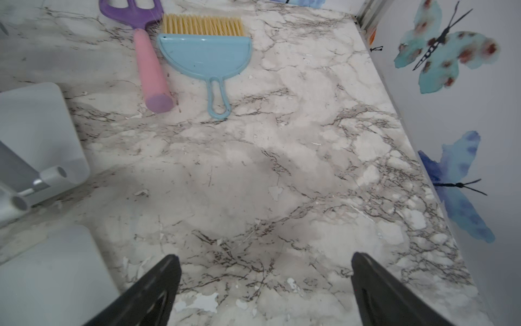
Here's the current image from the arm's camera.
| the pink handle at pixel (158,99) real width | 2.3 cm |
| camera range to the pink handle at pixel (158,99) | 18.5 cm |
